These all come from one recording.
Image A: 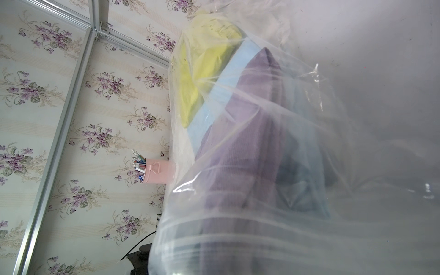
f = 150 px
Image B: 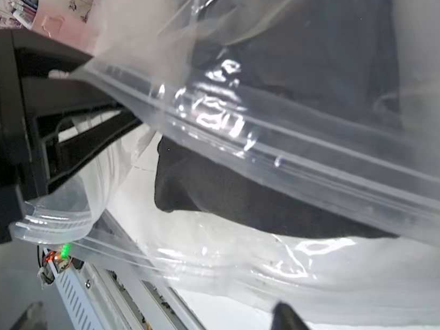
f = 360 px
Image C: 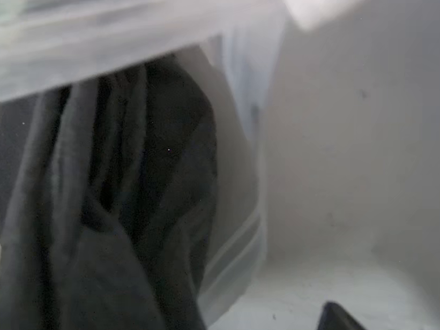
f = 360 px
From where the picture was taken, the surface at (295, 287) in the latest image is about 0.145 metres away.
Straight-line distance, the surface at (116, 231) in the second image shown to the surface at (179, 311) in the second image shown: 0.135 metres.
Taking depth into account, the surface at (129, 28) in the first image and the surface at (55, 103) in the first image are 0.403 metres apart.
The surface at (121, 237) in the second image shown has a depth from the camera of 0.413 metres.
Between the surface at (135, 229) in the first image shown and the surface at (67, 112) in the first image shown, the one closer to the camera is the surface at (67, 112) in the first image shown.
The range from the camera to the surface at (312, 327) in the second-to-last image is 0.256 metres.
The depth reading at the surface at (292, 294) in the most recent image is 0.146 metres.
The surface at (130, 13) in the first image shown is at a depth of 0.617 metres.
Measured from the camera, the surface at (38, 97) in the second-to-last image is 0.157 metres away.
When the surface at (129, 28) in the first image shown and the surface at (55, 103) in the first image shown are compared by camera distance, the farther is the surface at (129, 28) in the first image shown.
